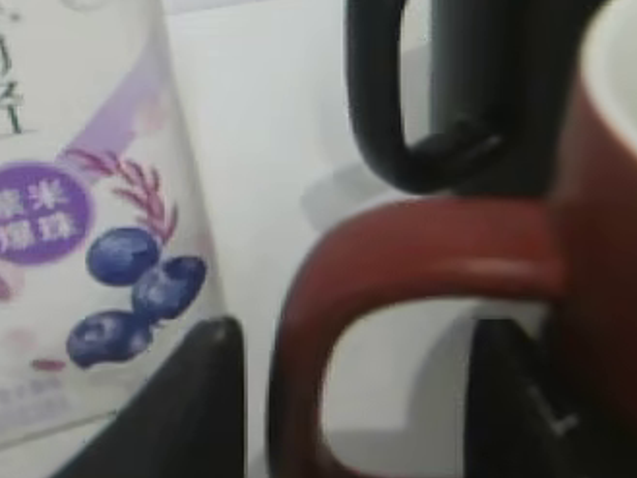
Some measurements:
[request] Measure the straight-line distance from the surface at (407, 281) to the surface at (181, 368). [cm]
[reply] 2.6
[request] what depth is the surface at (285, 107) at
[cm]
[reply] 27.3
[request] Of the surface at (407, 281) and the surface at (411, 351), is the latter farther from the camera? True or false?
[reply] True
